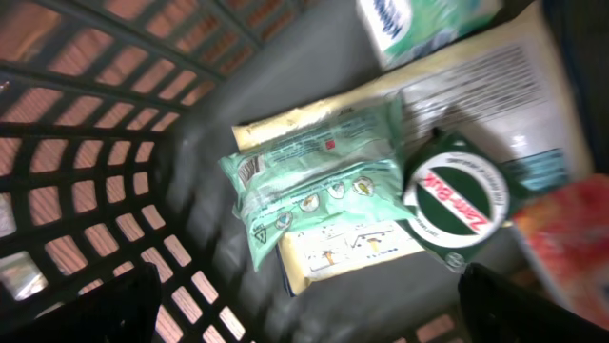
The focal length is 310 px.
Forward gap along the approach axis between gripper tips and the mint-green pouch at pixel column 318, row 179?
(a) 0.01 metres (b) 0.09 metres (c) 0.05 metres (d) 0.02 metres
=> b
